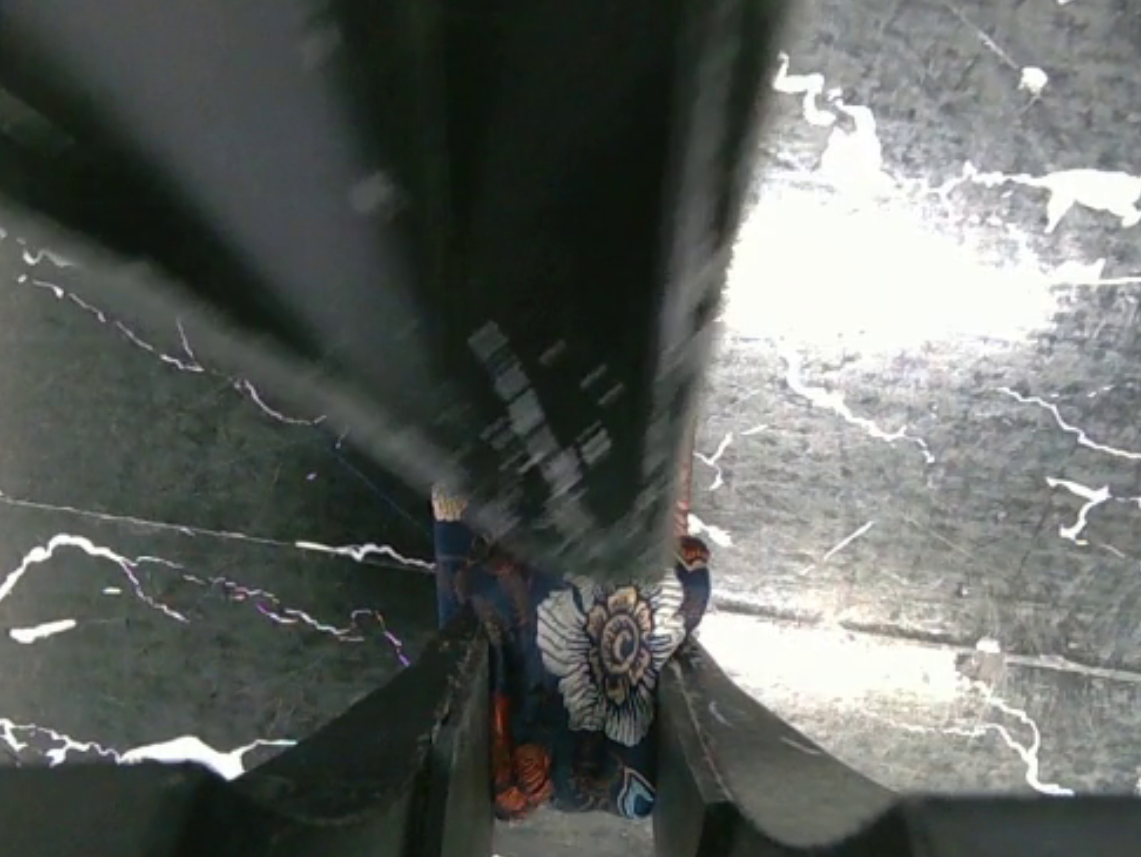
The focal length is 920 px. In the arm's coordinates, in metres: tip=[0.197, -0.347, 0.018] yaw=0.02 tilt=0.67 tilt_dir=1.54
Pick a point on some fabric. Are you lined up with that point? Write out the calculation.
Fabric: pixel (581, 651)
Going straight down, the gripper lands at: (581, 627)
Offset right in the image ≈ -0.001 m
Offset up in the image ≈ 0.007 m, after correcting for the viewing angle (in raw pixels, the point is below the landing spot)
Image right, in the arm's axes = (cos(yaw), sin(yaw)) = (cos(0.02), sin(0.02)) = (1.000, 0.020)
Image up, in the arm's axes = (-sin(yaw), cos(yaw)) = (-0.020, 1.000)
Move = offset right * image right + offset up * image up = -0.001 * (1.000, 0.020) + 0.007 * (-0.020, 1.000) = (-0.001, 0.007) m
New position = tip + move = (0.197, -0.347) + (-0.001, 0.007) = (0.196, -0.340) m
Distance to move = sqrt((-0.001)^2 + 0.007^2) = 0.007 m
Lined up (within 0.02 m)? 0.007 < 0.02, so yes
